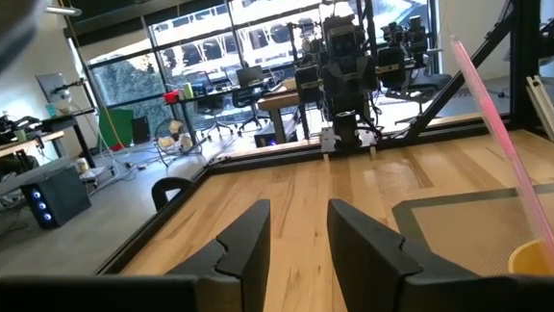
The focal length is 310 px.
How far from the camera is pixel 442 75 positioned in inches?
120.97

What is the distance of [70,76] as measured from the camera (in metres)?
4.38

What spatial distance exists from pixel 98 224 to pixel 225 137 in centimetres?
209.6

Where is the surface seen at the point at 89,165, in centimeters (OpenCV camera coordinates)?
(-272.0, 13.3, 445.6)

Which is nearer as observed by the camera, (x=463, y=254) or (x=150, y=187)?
(x=463, y=254)

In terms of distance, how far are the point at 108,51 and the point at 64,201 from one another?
8.496 feet

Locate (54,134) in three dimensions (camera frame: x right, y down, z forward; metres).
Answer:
(-2.504, -0.243, 3.437)

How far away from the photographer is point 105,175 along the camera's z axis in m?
4.36

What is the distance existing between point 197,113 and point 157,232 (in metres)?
4.11

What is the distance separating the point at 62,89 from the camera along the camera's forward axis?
371.8cm

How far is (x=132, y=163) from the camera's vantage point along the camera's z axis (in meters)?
4.57

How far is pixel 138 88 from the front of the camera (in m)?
4.78

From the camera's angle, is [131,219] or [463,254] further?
[131,219]

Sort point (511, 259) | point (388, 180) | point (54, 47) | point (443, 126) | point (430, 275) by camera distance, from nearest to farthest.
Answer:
1. point (430, 275)
2. point (511, 259)
3. point (388, 180)
4. point (443, 126)
5. point (54, 47)

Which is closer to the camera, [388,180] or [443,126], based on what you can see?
[388,180]

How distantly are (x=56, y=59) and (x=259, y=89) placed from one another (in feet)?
9.26

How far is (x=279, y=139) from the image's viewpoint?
2.26 m

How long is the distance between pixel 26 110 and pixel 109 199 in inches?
58.71

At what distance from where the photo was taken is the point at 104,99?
485.9 centimetres

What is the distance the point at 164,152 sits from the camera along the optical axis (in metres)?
4.56

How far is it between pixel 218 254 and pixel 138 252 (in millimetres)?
528

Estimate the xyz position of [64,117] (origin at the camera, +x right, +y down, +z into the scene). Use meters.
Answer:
(-2.538, -0.455, 3.663)

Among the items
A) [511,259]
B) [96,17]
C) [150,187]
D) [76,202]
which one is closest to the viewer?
[511,259]
